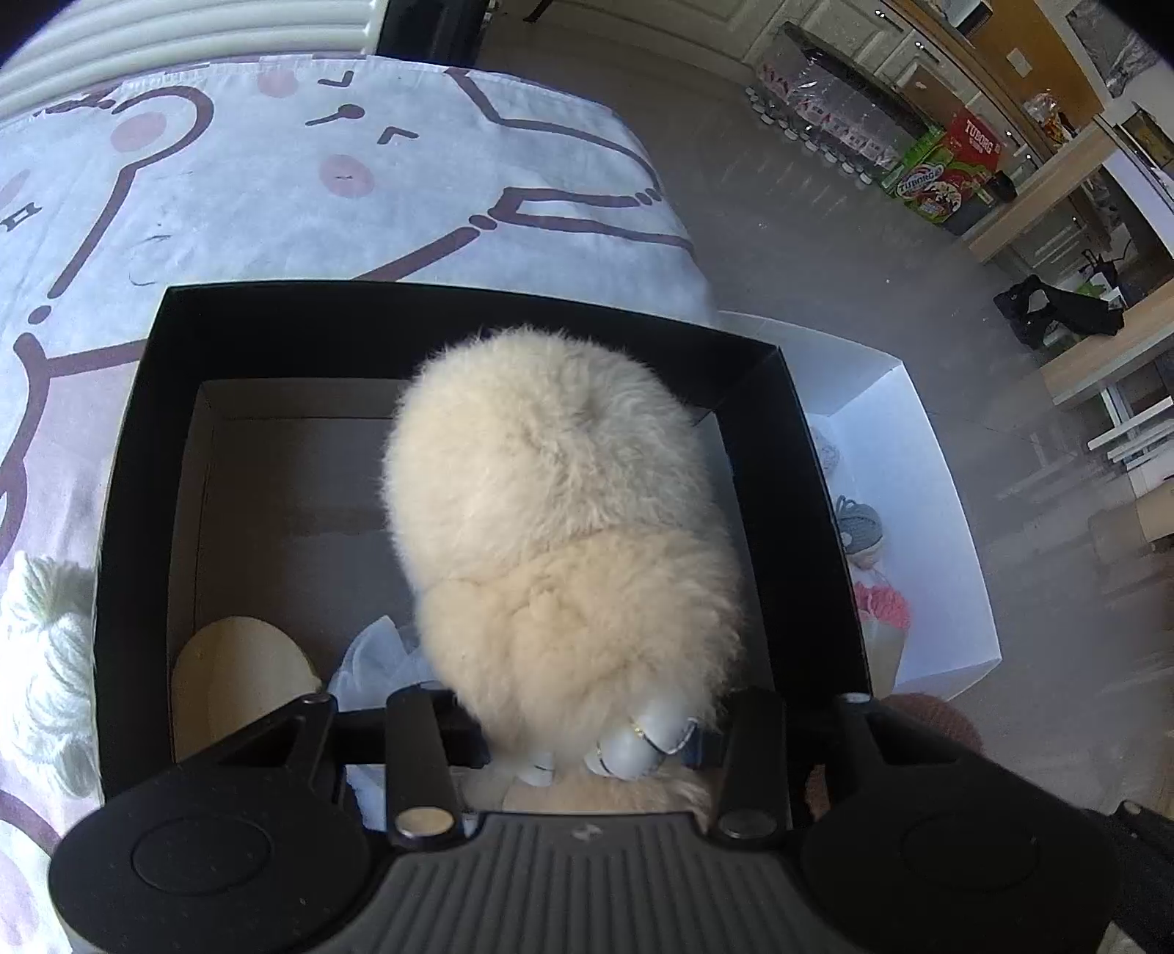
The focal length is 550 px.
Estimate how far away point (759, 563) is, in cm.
18.9
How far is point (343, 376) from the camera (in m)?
0.16
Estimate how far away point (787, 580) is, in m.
0.17
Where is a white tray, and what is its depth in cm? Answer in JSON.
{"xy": [938, 514], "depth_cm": 44.0}
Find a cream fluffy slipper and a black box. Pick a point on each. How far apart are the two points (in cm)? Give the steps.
Cream fluffy slipper: at (566, 514), depth ≈ 10.1 cm
Black box: at (147, 456), depth ≈ 10.2 cm
Gap in the image plane ≈ 10.5 cm
Depth gap = 10.2 − 10.1 = 0.1 cm
Distance = √(gap in the image plane² + depth gap²) = √(10.5² + 0.1²) = 10.5 cm
